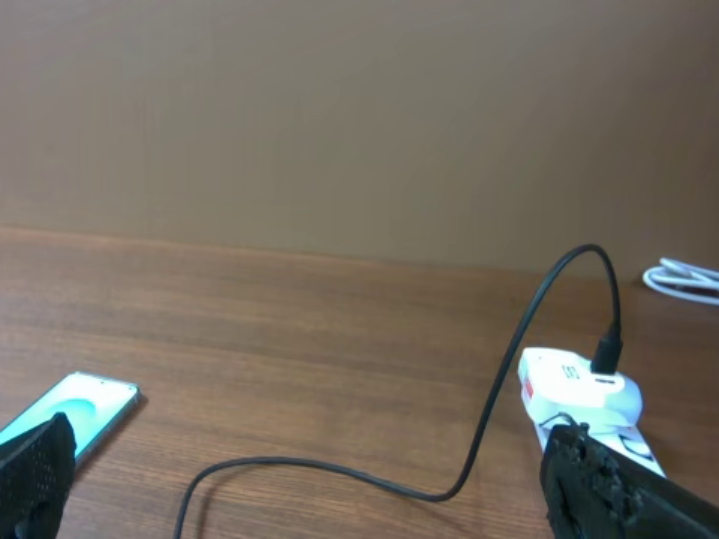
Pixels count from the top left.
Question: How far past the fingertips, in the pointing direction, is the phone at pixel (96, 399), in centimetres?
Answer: 22.0 centimetres.

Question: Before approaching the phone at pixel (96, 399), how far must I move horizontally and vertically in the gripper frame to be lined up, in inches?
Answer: 6.4 inches left and 6.8 inches down.

